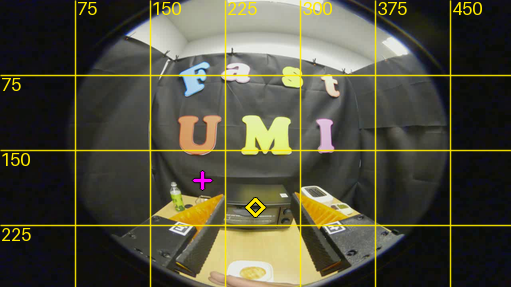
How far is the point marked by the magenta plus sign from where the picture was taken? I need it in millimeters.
Around 805mm.
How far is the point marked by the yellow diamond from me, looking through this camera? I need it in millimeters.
Around 437mm.
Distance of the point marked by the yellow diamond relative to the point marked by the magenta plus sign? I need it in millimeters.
Around 522mm.
